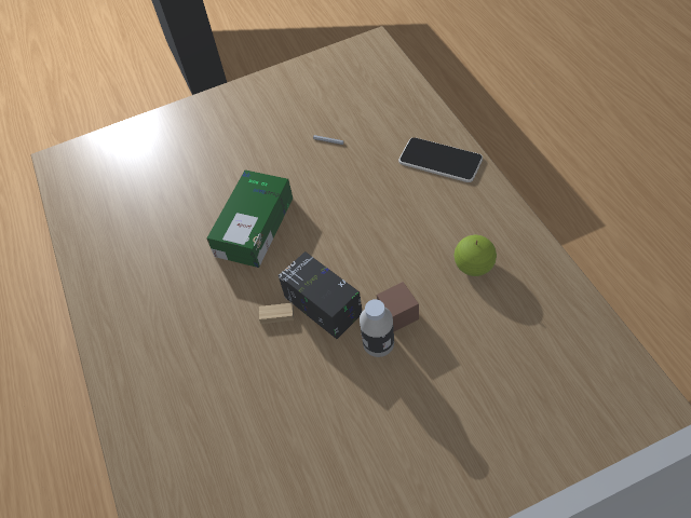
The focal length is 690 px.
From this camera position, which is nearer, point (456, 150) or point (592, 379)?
point (592, 379)

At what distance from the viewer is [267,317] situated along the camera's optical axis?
117.8cm

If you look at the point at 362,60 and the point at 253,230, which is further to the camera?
the point at 362,60

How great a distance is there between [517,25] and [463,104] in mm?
489

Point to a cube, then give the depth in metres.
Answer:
(400, 304), 1.128 metres

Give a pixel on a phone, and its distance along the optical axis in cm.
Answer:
[441, 160], 135.7 cm

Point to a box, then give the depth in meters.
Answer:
[251, 218], 1.251 meters

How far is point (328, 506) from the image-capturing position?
1004 millimetres

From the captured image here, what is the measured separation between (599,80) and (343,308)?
1803 mm

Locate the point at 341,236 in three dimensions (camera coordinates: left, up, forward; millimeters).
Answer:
(7, 41, 1282)

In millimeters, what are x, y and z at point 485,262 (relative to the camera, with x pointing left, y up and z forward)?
(-234, -6, 1160)

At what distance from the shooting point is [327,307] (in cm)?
111.3

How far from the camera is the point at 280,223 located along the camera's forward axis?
1310mm

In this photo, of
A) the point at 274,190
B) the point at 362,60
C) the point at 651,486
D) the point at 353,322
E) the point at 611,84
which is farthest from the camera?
the point at 611,84

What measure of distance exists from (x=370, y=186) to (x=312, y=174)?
12.2 centimetres

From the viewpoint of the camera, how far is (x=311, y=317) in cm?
118.1

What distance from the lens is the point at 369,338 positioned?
1.087 meters

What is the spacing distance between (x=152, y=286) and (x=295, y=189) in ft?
1.084

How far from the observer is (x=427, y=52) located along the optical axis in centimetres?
266.3

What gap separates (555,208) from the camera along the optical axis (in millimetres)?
2179
